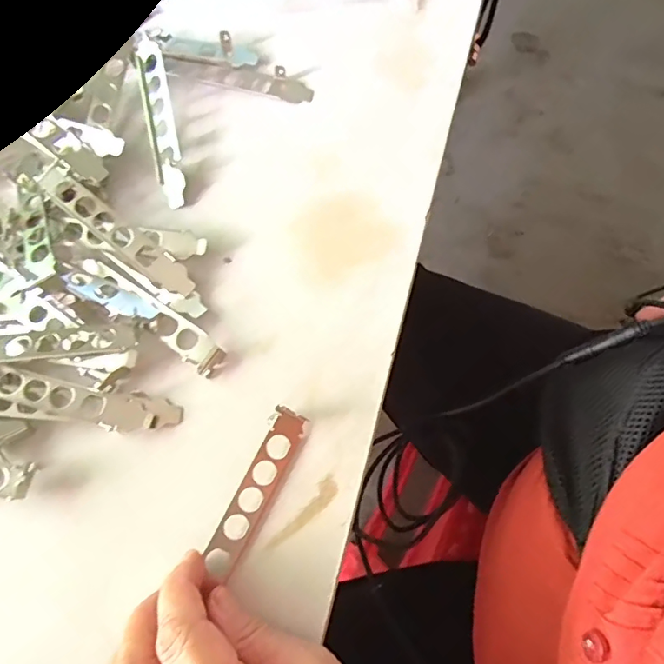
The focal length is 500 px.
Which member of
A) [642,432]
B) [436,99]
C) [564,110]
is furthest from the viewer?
[564,110]

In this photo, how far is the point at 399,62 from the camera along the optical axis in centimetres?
34.8

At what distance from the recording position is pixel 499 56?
1.161 meters

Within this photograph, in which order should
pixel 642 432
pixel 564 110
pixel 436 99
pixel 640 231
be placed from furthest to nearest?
pixel 564 110
pixel 640 231
pixel 436 99
pixel 642 432

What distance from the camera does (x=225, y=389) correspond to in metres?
0.295

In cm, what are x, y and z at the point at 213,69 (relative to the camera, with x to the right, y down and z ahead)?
(-8.1, -18.0, 34.5)

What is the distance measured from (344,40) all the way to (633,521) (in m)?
0.344

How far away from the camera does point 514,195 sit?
3.588 feet

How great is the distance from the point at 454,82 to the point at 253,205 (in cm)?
15.9

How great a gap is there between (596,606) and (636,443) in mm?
94

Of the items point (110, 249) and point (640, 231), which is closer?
point (110, 249)

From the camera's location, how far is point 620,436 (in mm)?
296

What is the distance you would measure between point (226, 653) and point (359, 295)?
194mm

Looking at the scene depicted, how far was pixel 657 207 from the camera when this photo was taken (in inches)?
40.77

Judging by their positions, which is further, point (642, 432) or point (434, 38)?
point (434, 38)

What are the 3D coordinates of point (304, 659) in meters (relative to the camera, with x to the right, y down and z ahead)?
(-0.013, 0.150, 0.231)

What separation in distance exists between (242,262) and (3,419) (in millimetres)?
161

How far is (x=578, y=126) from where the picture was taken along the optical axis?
44.97 inches

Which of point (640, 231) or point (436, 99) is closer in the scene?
point (436, 99)

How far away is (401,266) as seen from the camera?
31.0 centimetres

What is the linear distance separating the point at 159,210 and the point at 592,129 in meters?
1.132

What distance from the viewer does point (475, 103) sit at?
3.718ft

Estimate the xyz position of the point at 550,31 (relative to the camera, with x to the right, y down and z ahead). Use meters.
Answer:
(0.509, -0.699, 1.171)
